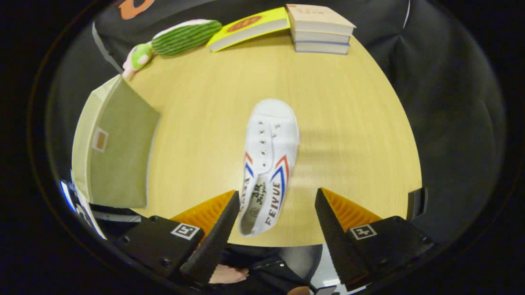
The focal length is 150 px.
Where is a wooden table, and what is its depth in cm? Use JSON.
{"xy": [341, 116], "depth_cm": 29.9}
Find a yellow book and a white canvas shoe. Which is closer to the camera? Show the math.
Yellow book: pixel (250, 27), depth ≈ 33.9 cm
White canvas shoe: pixel (268, 159), depth ≈ 21.8 cm
Compare the depths: 21.8 < 33.9
Closer: white canvas shoe
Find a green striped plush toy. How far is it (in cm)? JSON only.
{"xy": [178, 39], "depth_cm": 34.5}
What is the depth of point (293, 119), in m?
0.255
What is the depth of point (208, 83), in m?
0.352
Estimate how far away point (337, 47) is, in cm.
36.9
